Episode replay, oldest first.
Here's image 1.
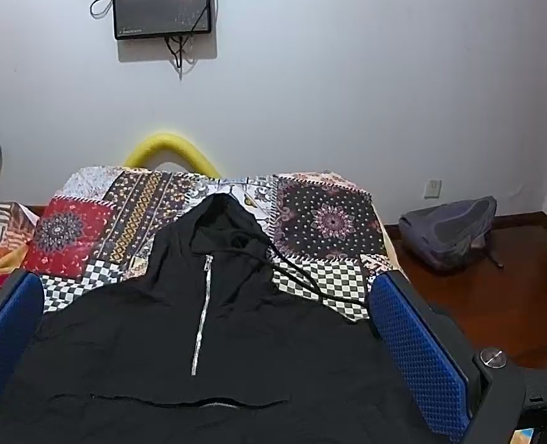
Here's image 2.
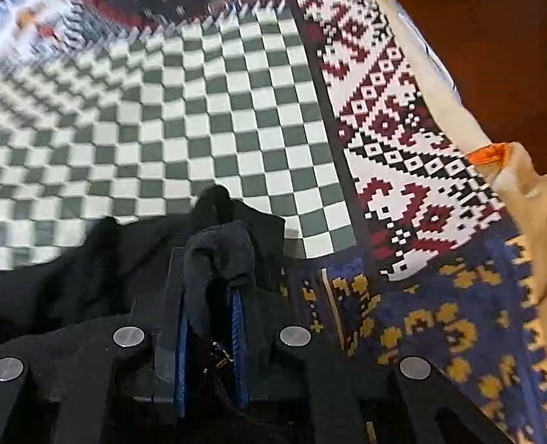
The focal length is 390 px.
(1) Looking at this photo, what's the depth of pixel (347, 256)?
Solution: 196 millimetres
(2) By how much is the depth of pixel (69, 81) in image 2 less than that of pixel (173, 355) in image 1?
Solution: 228 millimetres
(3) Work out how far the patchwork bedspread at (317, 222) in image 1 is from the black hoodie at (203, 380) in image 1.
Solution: 480 millimetres
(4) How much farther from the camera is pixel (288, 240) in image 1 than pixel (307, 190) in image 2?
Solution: 578 millimetres
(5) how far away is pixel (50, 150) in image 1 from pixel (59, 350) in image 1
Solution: 1391 millimetres
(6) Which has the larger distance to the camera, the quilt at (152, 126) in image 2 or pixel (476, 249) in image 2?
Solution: The quilt at (152, 126) in image 2
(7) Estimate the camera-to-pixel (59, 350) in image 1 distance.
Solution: 439 millimetres
